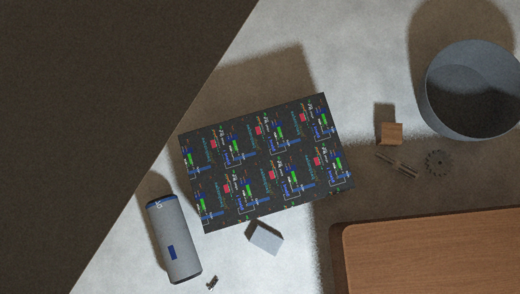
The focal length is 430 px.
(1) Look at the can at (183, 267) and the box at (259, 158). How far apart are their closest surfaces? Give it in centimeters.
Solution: 2.9 cm
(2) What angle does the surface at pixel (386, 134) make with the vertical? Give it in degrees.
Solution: 90 deg
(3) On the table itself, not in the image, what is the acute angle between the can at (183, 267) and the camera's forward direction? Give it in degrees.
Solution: 19 deg
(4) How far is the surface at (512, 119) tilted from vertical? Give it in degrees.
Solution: 6 deg
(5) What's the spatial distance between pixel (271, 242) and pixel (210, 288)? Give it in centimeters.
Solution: 12.2 cm
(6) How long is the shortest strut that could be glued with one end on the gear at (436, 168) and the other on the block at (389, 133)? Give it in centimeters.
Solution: 5.3 cm
